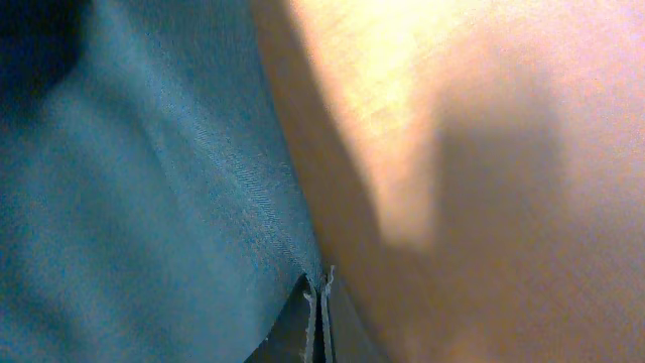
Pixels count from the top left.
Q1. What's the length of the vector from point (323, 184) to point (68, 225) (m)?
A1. About 0.105 m.

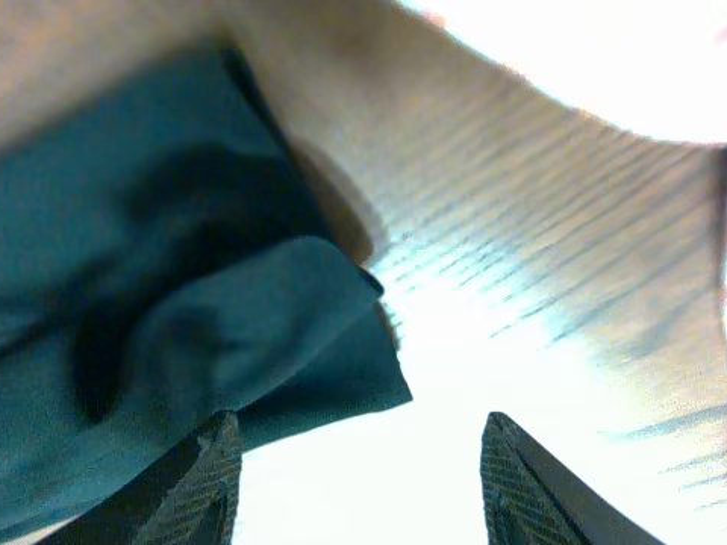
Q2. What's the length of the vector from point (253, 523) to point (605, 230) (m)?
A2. About 0.181 m.

